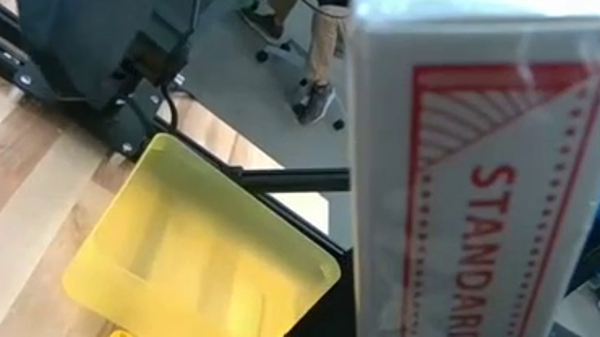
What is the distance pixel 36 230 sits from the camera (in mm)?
463

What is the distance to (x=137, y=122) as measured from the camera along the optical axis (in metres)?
0.587

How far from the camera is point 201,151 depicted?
0.677 m

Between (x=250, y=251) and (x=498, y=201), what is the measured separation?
23.63 inches

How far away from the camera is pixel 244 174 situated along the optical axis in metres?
0.613

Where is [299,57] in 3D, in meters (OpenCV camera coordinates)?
(0.007, -0.713, 3.483)

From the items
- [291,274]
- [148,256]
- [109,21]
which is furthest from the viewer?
[291,274]

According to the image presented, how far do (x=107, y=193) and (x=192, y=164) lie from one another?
8.7 centimetres

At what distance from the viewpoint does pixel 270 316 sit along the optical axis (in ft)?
1.917

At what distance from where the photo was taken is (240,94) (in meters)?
2.810

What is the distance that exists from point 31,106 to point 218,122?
265 millimetres

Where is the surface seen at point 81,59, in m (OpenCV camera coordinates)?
(-0.036, -0.018, 0.093)

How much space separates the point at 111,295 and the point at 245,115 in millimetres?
2284

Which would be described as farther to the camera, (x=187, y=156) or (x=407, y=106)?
(x=187, y=156)

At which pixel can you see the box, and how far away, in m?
(497,167), 0.039 m

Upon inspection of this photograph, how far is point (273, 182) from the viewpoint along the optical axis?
0.609 m

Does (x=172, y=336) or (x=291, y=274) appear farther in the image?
(x=291, y=274)

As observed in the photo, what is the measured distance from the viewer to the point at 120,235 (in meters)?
0.521
